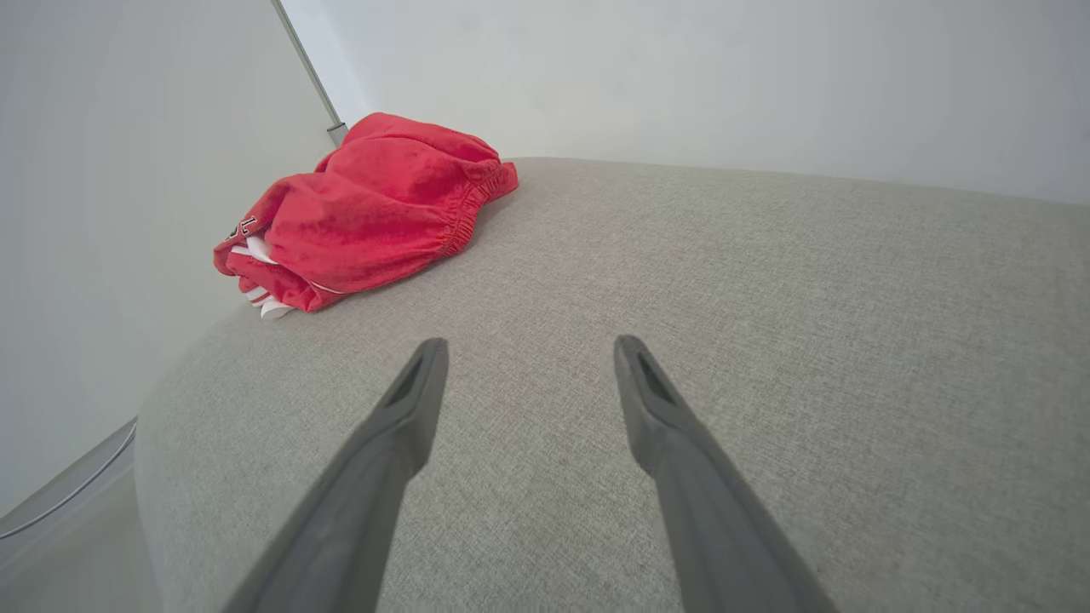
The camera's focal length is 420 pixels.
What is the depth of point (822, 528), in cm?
12.5
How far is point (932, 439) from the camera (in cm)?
13.2
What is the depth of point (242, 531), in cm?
20.3
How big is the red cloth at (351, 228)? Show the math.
Actual span ≈ 21.8 cm
Endpoints: (268, 290), (476, 137)
Apparent span = sqrt((476 - 268)^2 + (290 - 137)^2) = 258 px
